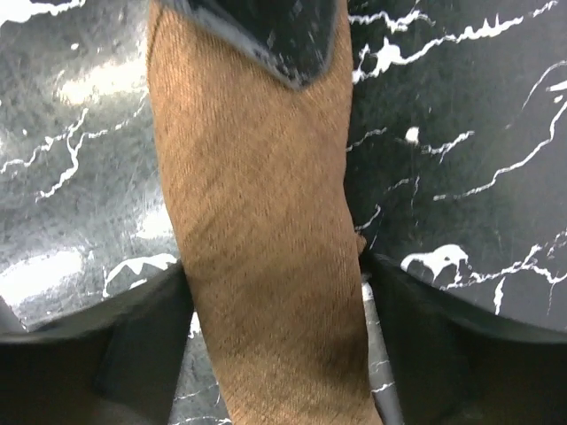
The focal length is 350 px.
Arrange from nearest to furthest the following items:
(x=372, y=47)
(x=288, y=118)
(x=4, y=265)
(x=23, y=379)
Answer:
(x=23, y=379) → (x=288, y=118) → (x=372, y=47) → (x=4, y=265)

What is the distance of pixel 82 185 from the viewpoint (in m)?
0.142

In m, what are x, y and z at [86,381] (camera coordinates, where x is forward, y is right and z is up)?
(0.064, -0.038, -0.031)

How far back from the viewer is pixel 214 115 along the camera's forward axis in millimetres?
98

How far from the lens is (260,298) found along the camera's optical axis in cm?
11.0

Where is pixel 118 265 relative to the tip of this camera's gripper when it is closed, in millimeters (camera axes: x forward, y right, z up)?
(4, -73, -2)

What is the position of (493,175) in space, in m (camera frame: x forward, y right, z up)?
(0.140, 0.084, 0.016)

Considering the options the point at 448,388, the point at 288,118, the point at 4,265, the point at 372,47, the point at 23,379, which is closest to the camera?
the point at 23,379

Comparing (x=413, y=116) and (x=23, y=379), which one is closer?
(x=23, y=379)

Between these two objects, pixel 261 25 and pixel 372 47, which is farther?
pixel 372 47

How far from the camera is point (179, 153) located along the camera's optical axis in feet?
0.336

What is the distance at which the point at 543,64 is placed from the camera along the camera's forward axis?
0.127 meters

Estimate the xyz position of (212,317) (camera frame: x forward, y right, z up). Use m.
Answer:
(0.114, -0.025, -0.033)

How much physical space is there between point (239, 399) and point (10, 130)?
13.6 cm

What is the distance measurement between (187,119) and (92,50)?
0.062 metres

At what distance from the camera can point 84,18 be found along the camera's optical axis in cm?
12.4

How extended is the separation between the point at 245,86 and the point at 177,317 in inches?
3.00

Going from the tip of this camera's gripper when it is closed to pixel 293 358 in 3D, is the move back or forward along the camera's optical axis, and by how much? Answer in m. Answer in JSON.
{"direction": "back", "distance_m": 0.036}

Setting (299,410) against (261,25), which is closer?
(261,25)

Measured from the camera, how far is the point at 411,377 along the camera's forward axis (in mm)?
98

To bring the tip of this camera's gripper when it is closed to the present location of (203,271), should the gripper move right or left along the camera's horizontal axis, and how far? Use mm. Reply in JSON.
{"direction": "left", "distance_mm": 25}

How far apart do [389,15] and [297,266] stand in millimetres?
95

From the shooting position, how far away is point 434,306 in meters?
0.088

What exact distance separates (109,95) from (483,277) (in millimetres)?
174

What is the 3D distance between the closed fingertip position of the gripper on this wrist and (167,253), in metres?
0.050

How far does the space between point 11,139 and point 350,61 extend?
0.134m

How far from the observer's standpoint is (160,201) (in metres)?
0.144
